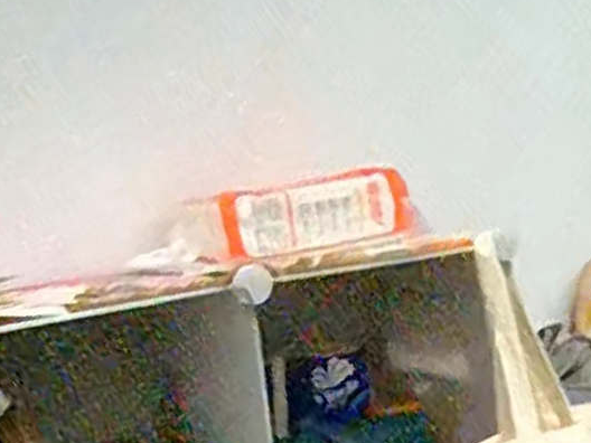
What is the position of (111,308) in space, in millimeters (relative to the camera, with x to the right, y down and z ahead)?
(-152, 71, 722)

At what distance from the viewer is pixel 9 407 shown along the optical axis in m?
0.744

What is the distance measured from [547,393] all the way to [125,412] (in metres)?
0.450

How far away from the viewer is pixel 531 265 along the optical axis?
1.851m

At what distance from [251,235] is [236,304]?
15.5 centimetres

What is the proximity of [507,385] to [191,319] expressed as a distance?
1.167 ft

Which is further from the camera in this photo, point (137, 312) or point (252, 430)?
point (252, 430)

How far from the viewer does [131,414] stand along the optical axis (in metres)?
0.820

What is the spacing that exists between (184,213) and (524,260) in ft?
3.724

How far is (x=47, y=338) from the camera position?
711 millimetres

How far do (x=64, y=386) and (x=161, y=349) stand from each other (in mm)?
89

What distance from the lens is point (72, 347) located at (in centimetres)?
73.2

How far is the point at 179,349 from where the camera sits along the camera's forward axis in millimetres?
798

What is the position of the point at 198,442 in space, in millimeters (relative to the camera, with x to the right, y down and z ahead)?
(-97, 222, 878)

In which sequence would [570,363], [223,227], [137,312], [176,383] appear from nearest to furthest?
1. [137,312]
2. [176,383]
3. [223,227]
4. [570,363]

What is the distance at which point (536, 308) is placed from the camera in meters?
1.885

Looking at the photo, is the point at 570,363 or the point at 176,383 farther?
the point at 570,363

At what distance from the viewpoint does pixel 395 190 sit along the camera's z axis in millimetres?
1020

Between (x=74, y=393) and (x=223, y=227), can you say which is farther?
(x=223, y=227)

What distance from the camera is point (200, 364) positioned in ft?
2.695

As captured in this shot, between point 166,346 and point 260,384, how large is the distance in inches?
4.83

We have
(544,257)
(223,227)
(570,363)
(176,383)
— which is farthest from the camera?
(544,257)

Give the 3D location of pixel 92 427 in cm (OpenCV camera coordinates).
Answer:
(-18.7, 19.0, 80.9)
